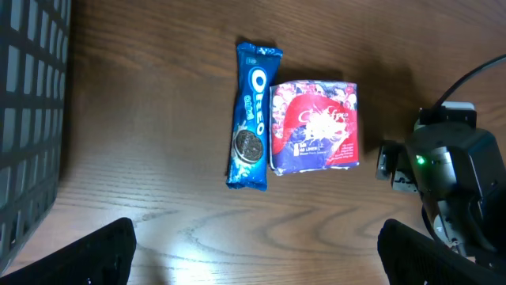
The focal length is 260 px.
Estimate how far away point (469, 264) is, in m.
0.063
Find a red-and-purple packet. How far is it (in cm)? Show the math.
Pixel: (313, 105)
Opposite edges: (312, 81), (315, 170)
Apparent size = √((315 - 312)² + (170 - 81)²) = 89 px
Actual size ≈ 11.9 cm
Depth = focal length · actual size / apparent size = 260 · 11.9 / 89 = 34.8 cm
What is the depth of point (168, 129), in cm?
33.5
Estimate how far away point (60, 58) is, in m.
0.264
